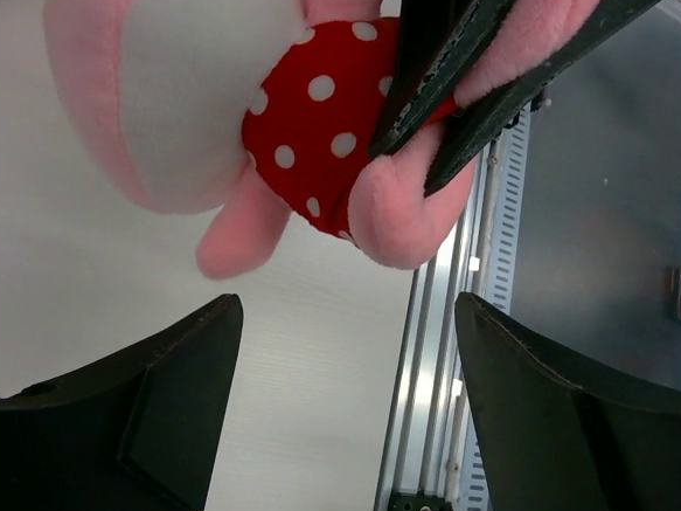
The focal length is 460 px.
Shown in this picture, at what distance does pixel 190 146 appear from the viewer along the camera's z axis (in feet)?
0.48

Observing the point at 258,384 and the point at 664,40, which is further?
the point at 664,40

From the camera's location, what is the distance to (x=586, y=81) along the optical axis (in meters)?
0.64

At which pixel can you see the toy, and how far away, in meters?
[301, 118], 0.133 meters

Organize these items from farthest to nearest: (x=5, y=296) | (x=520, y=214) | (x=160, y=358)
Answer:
(x=520, y=214), (x=5, y=296), (x=160, y=358)

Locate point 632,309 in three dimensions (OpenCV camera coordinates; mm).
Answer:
(397, 73, 613)

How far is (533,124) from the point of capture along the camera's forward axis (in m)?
0.59

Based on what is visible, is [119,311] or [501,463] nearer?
[501,463]

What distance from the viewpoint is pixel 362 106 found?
4.99 inches

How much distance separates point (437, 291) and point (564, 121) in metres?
0.32

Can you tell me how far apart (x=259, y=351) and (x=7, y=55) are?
1.061 feet

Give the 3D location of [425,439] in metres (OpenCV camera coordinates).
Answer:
(0.088, 0.188, 0.470)

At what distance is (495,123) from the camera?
11.4cm

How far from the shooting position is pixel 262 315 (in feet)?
1.38

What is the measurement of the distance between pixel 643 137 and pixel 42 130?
2.523ft

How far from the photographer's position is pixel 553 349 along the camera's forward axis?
3.80 inches

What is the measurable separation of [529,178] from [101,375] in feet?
1.90

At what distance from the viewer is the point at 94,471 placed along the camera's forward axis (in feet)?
0.22
